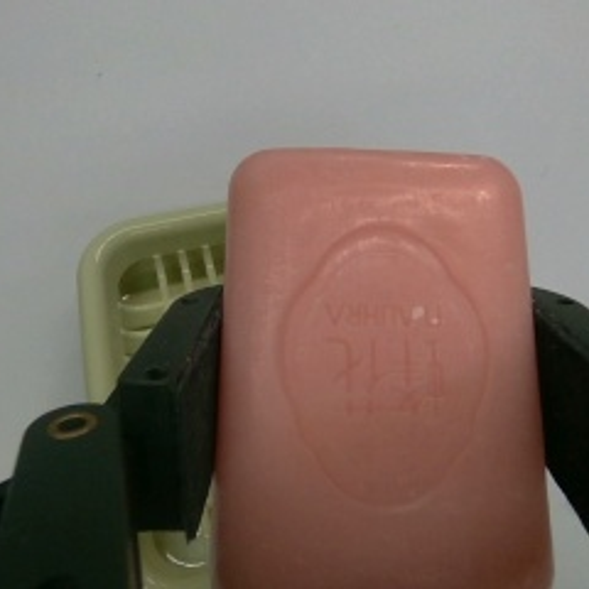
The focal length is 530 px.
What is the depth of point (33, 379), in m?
0.190
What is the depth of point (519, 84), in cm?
26.5
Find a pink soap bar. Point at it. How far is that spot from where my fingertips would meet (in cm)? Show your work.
Where the fingertips would meet: pixel (359, 330), depth ≈ 11.4 cm
Pink soap bar: pixel (381, 465), depth ≈ 7.3 cm
Ahead = object depth − fingertip depth = 7.3 − 11.4 = -4.1 cm
Right of the fingertips ≈ 0.0 cm
Down from the fingertips ≈ 1.6 cm
Distance = √(ahead² + right² + down²) = √((-4.1)² + 0.0² + 1.6²) = 4.4 cm
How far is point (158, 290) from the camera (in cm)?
19.2
